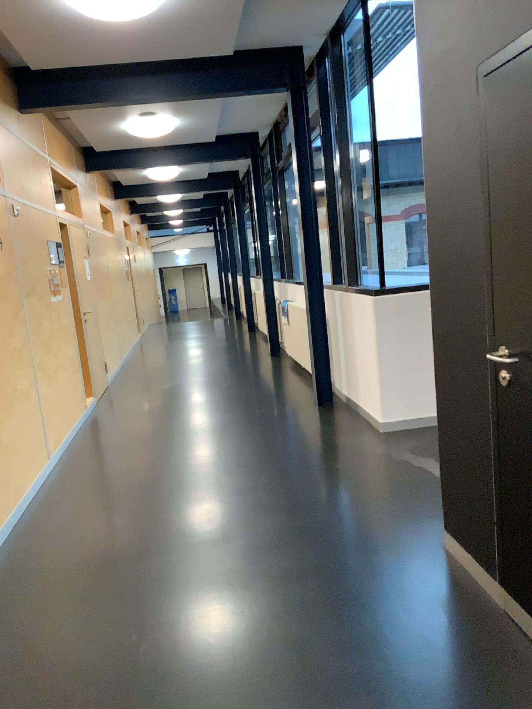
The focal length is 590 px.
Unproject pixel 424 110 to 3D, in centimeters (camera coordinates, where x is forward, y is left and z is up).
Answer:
(233, -63, 94)

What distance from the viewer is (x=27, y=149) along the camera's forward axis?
461 centimetres

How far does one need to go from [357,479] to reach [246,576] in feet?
4.08

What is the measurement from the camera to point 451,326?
8.05 feet

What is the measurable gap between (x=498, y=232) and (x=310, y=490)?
214 cm

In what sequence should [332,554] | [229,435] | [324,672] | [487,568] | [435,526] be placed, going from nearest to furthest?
[324,672] → [487,568] → [332,554] → [435,526] → [229,435]

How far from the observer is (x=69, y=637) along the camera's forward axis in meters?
2.36

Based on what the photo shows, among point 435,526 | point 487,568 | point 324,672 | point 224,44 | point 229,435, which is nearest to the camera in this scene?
point 324,672

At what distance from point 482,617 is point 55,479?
9.97 feet

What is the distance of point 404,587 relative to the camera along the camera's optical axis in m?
2.46

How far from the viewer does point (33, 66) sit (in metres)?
4.46

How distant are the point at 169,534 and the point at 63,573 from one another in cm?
57

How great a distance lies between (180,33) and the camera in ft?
13.1

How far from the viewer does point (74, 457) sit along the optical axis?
4.64 metres

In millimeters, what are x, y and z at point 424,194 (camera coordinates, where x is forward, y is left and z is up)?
(2479, -672, 645)

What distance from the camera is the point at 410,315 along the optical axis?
14.5 feet

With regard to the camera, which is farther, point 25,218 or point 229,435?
point 229,435

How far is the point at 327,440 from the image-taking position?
4.56m

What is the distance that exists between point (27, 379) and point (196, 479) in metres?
1.36

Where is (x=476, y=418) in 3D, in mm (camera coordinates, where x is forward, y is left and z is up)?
(2260, -815, -275)

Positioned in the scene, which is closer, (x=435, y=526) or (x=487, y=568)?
(x=487, y=568)

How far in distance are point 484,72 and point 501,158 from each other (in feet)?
0.94

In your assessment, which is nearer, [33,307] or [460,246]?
[460,246]
